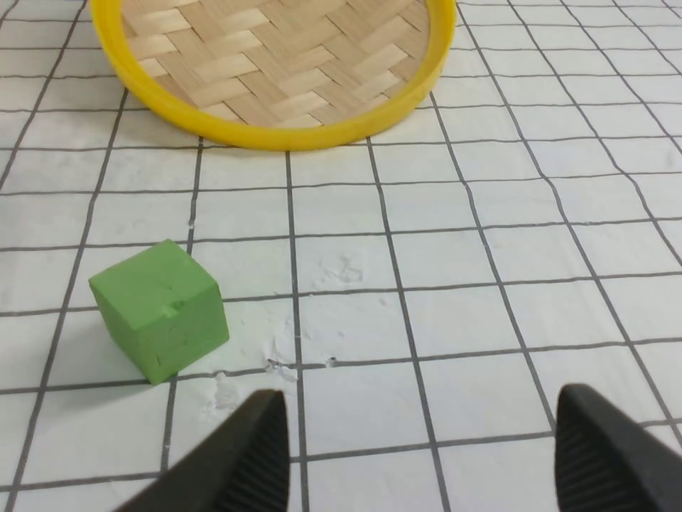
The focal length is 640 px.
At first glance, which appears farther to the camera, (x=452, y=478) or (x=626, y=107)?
(x=626, y=107)

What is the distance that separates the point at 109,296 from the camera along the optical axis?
239mm

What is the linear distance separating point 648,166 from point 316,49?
0.215 m

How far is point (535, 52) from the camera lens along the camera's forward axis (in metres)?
0.464

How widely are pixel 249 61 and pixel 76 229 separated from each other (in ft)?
0.499

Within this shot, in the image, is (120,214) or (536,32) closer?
(120,214)

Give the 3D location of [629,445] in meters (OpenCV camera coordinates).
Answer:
(0.041, 0.027, 0.088)

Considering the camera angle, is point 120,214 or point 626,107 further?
point 626,107

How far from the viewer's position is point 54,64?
0.430 m

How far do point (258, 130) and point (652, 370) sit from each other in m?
0.232

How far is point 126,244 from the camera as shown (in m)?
0.312

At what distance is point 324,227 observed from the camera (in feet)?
1.058

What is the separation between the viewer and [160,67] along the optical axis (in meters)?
0.387

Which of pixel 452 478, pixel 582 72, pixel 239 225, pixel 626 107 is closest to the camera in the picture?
pixel 452 478

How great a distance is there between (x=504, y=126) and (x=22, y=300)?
276 millimetres

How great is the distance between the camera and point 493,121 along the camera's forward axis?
0.396 metres

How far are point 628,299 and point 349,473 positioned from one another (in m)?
0.155

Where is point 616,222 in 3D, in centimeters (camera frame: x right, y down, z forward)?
(14.5, -1.8, 32.9)

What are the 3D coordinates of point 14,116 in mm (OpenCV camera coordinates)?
(-184, -79, 386)

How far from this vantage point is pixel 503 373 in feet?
0.851

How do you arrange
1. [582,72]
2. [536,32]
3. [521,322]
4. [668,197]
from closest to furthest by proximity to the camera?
[521,322] < [668,197] < [582,72] < [536,32]

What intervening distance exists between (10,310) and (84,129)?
135 millimetres

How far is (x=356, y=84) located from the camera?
39.6 centimetres
